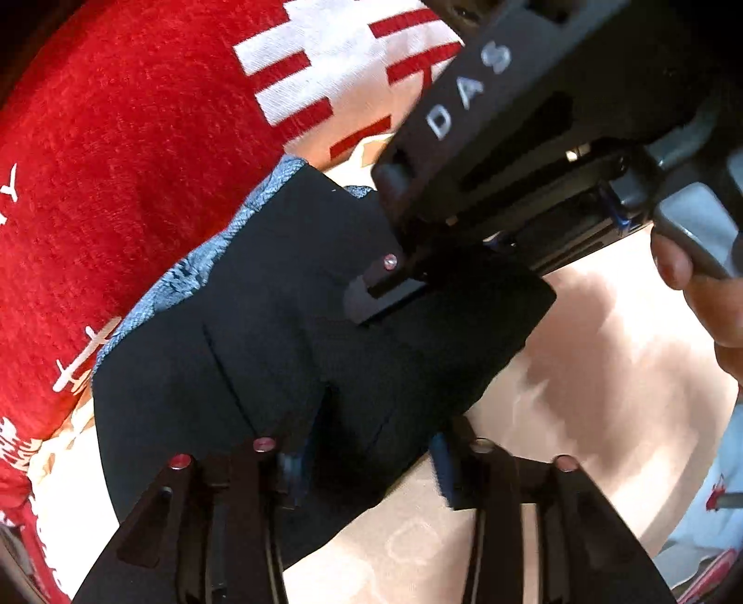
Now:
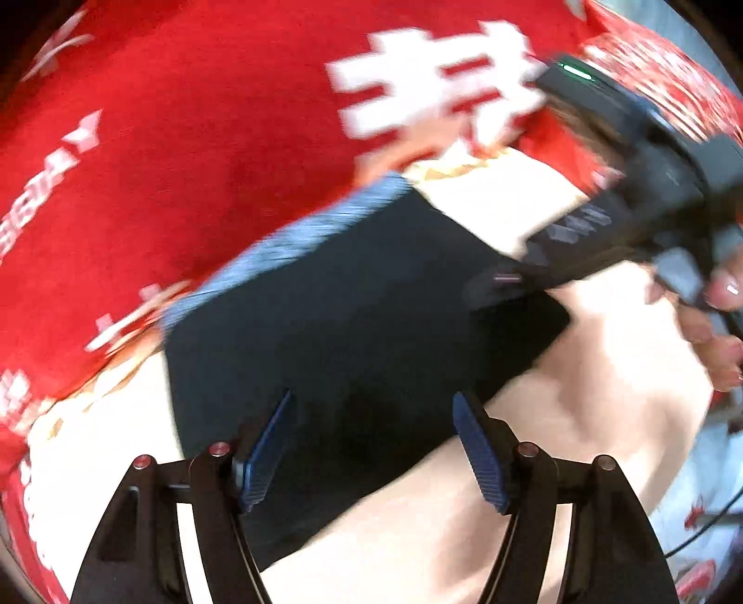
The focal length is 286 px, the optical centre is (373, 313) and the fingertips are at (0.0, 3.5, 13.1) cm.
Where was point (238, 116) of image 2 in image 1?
[146, 126]
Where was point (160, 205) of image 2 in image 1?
[81, 242]
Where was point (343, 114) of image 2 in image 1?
[254, 100]
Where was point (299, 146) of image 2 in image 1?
[210, 148]
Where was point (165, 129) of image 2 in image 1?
[74, 166]
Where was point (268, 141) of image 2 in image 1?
[178, 149]
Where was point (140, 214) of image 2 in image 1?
[65, 255]
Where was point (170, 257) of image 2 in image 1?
[100, 293]
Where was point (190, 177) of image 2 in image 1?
[104, 207]
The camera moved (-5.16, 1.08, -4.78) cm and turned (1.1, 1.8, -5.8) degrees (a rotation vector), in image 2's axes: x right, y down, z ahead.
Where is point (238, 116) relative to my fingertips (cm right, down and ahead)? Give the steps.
Match in image 1: (146, 126)
Lens distortion: too large to triangulate
Depth ≈ 15.9 cm
Right of the camera ≈ -10.1 cm
Down from the camera ≈ -14.8 cm
Offset = (right, down, depth) - fingertips = (-10.1, -14.8, 15.9) - (0.0, 3.5, 13.1) = (-10.1, -18.3, 2.8) cm
Between the fingers? no
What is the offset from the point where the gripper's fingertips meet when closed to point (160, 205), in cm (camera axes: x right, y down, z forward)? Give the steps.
Match in image 1: (81, 242)
Lens distortion: too large to triangulate
Depth ≈ 16.4 cm
Right of the camera ≈ -16.5 cm
Down from the camera ≈ -8.4 cm
Offset = (right, down, depth) - fingertips = (-16.5, -8.4, 16.4) - (0.0, 3.5, 13.1) = (-16.5, -11.9, 3.3) cm
Between the fingers? no
